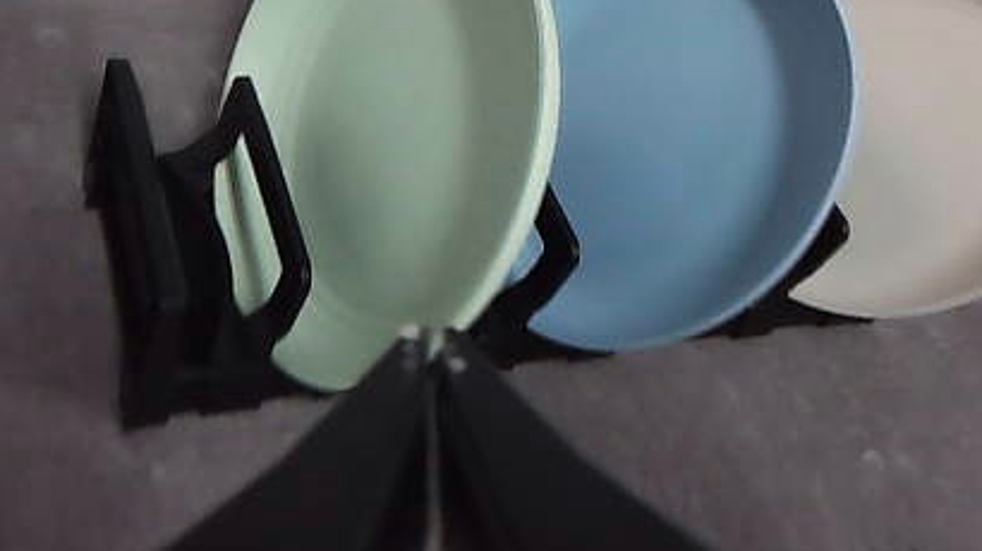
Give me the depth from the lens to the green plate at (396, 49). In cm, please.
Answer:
43.3 cm
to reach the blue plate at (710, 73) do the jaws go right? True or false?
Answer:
true
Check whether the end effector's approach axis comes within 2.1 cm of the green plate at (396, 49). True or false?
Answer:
false
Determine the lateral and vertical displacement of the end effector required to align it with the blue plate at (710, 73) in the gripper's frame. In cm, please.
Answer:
right by 12.1 cm and down by 6.5 cm
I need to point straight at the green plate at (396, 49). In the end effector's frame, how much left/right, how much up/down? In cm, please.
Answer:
left by 1.4 cm and down by 4.4 cm
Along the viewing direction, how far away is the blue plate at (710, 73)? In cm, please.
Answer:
47.4 cm
